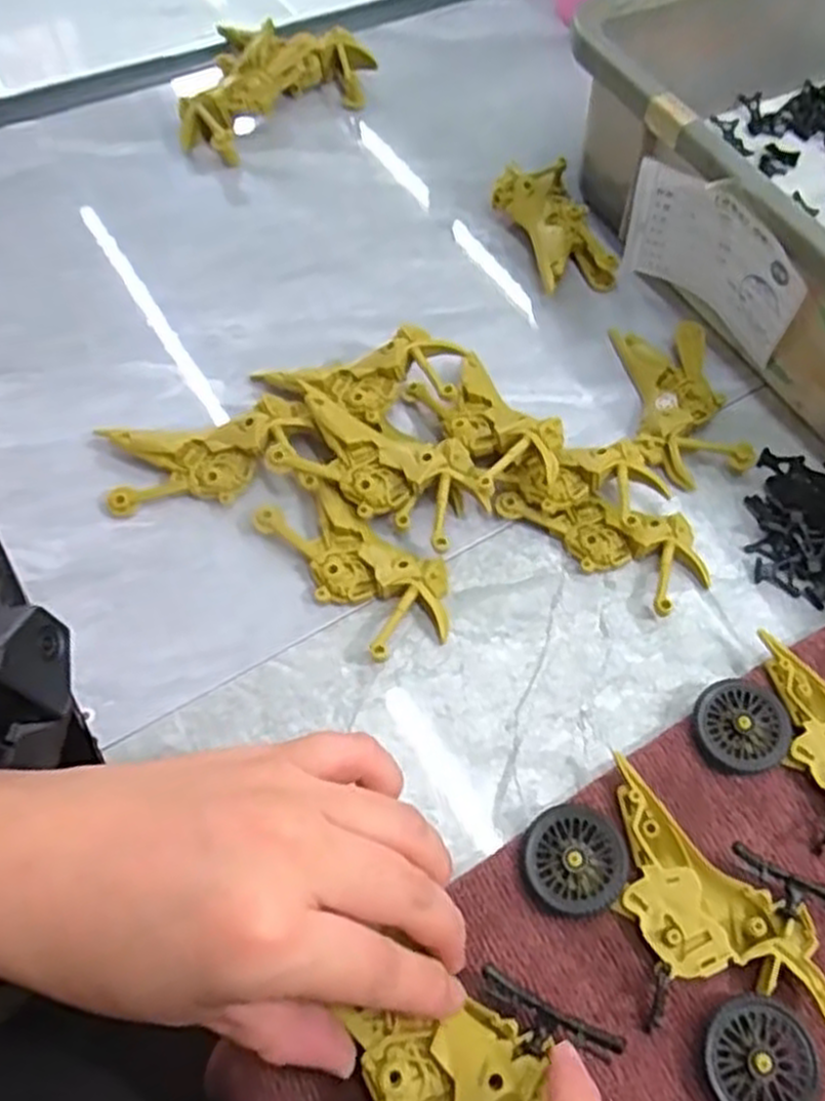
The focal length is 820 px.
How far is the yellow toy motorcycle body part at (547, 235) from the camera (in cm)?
47.6
